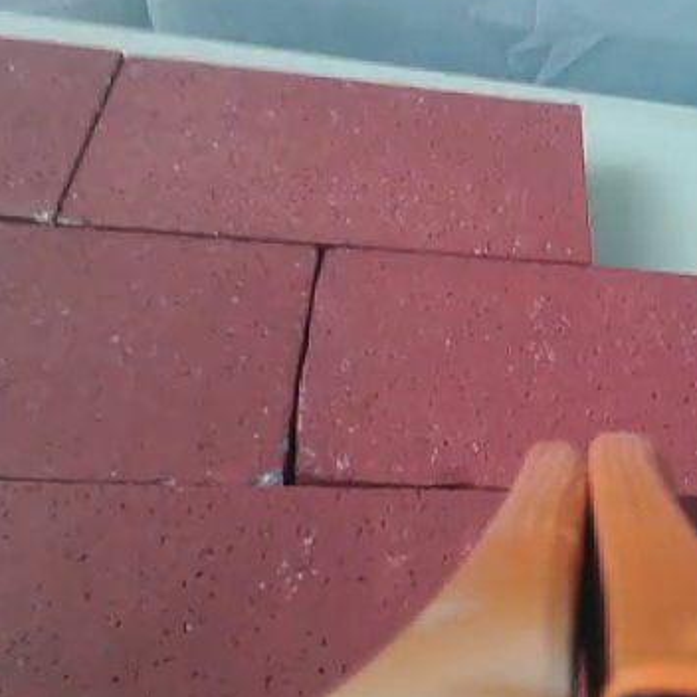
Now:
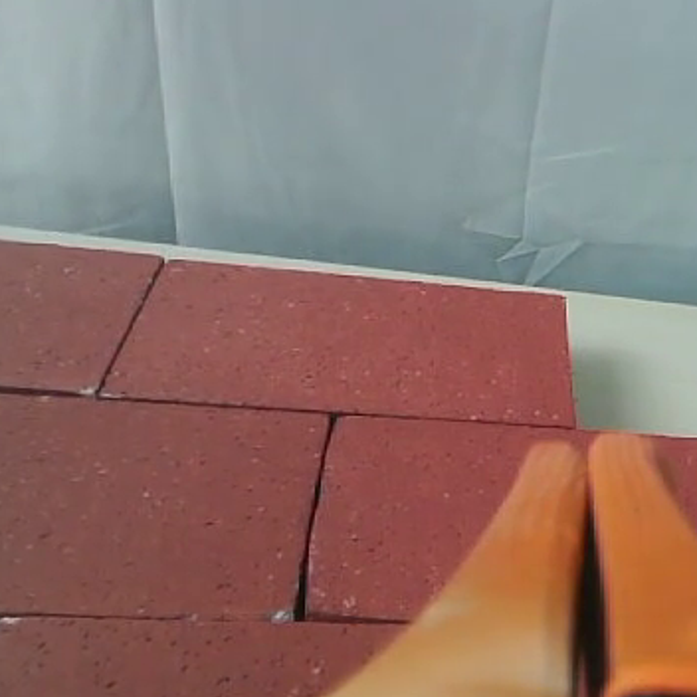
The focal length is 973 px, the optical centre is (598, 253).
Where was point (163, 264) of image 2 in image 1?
[122, 61]
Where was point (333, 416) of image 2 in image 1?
[321, 249]
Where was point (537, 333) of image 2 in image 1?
[549, 151]
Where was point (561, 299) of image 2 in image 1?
[576, 110]
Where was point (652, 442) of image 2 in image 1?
[676, 283]
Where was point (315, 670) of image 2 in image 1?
[306, 540]
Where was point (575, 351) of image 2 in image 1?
[591, 170]
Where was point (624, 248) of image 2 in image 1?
[650, 43]
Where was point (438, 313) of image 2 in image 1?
[439, 127]
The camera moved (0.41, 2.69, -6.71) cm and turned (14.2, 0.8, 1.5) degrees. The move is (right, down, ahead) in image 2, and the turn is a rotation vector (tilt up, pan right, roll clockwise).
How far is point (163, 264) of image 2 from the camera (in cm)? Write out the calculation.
Same point in image 1: (122, 61)
Lens distortion: small
With the camera's turn undone = (122, 61) rotated by (-14.2, -0.8, -1.5) degrees = (111, 317)
Disparity in y = 317 − 264 = 53 px
Pixels from centre = 317 − 253 = 64 px
Depth = (focal length × move down − pixels from centre × move ahead) ÷ disparity = (973 × 2.69 − 64 × (-6.71)) ÷ 53 = (2617.37 − (-429.44)) ÷ 53 = 3046.81 ÷ 53 = 57.5 cm
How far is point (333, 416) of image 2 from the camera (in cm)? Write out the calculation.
Same point in image 1: (321, 249)
Lens distortion: small
With the camera's turn undone = (321, 249) rotated by (-14.2, -0.8, -1.5) degrees = (300, 503)
Disparity in y = 503 − 416 = 87 px
Pixels from centre = 503 − 253 = 250 px
Depth = (focal length × move down − pixels from centre × move ahead) ÷ disparity = (973 × 2.69 − 250 × (-6.71)) ÷ 87 = (2617.37 − (-1677.5)) ÷ 87 = 4294.87 ÷ 87 = 49.4 cm
